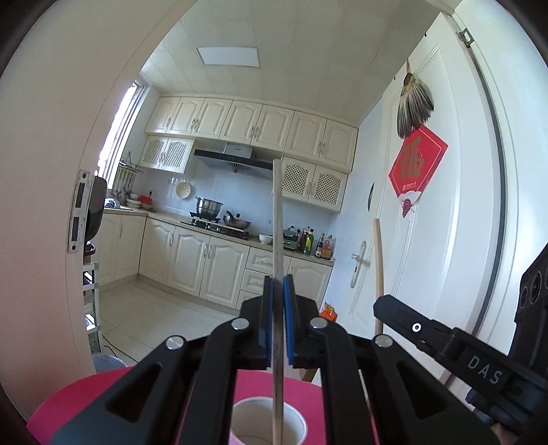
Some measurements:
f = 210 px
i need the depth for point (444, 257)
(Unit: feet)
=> Looks like 1.3 ft.
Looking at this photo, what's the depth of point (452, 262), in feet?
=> It's 1.2 ft away.
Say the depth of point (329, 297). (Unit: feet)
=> Its depth is about 6.0 ft.
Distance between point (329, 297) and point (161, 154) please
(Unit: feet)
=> About 8.4 ft, straight-line.
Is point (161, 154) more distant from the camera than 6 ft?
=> Yes
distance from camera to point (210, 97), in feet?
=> Looks like 7.0 ft.
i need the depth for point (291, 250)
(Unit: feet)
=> Maybe 7.1 ft.
